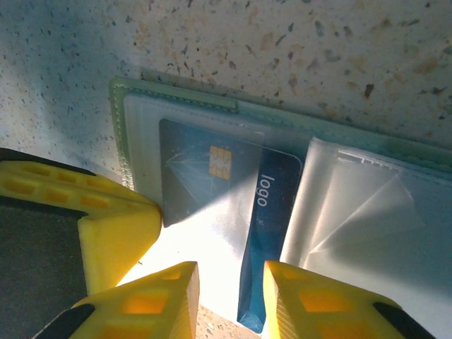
Moving the holder at [176, 99] over to the blue credit card requires a horizontal shift in the frame to the right.
Vertical direction in the photo, the holder at [176, 99] to the blue credit card: down.
